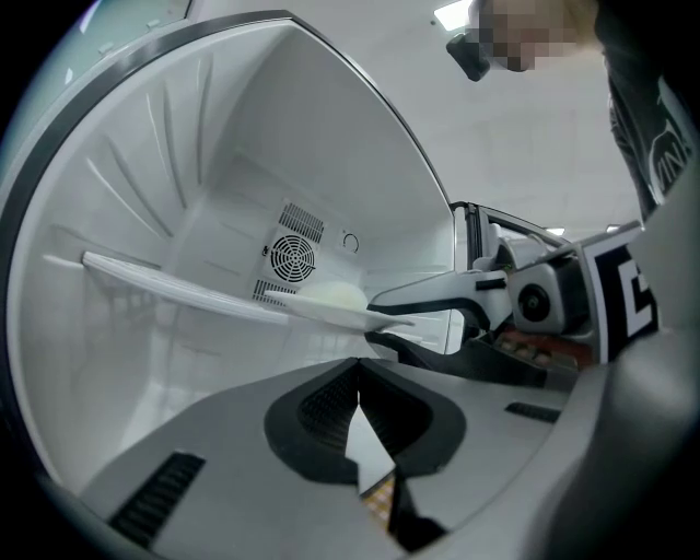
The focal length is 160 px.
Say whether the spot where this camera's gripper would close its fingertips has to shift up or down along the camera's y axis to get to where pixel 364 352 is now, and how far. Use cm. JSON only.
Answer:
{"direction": "down", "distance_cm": 9.6}

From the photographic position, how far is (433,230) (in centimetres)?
29.4

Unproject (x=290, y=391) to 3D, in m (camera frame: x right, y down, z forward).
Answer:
(-0.029, 0.051, 0.065)

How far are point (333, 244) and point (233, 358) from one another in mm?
272

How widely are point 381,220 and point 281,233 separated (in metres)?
0.200

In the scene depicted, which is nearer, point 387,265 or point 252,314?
point 252,314

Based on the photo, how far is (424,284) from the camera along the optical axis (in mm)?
117

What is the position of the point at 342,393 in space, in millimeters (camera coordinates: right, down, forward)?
(-6, 66, 84)

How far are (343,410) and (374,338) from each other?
0.053 m

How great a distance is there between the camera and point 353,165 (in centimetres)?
21.9

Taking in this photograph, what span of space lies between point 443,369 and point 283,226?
288 millimetres

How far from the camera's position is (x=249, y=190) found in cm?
22.0

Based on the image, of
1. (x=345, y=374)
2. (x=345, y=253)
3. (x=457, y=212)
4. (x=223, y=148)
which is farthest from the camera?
(x=345, y=253)

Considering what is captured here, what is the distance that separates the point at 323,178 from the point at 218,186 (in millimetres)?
166

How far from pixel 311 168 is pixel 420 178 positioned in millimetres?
173

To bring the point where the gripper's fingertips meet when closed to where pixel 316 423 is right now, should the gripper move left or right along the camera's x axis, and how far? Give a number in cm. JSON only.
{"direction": "left", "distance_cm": 2.5}

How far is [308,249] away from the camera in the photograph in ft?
0.972

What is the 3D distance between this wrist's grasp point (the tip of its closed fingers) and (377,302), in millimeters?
40

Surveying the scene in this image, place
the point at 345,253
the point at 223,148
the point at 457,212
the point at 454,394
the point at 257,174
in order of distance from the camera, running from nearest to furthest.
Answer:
the point at 454,394 < the point at 223,148 < the point at 257,174 < the point at 457,212 < the point at 345,253

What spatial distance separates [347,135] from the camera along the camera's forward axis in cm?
17.2

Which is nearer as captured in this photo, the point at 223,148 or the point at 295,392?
the point at 295,392

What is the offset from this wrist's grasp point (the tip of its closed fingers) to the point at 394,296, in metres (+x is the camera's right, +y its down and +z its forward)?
(0.023, -0.040, 0.013)

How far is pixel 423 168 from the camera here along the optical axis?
201 millimetres

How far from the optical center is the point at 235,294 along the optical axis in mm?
210

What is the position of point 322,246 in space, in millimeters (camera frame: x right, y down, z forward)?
(-60, -65, 320)

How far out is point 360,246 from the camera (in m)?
0.394

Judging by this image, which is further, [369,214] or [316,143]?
[369,214]
